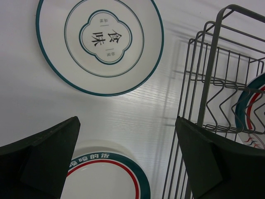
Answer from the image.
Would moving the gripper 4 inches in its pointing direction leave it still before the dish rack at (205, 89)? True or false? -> False.
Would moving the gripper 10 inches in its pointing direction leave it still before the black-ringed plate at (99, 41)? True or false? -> False.
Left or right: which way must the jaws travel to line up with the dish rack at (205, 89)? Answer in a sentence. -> Pretty sure it's right.
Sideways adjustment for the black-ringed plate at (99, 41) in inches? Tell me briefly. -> Roughly 1.9 inches to the left.
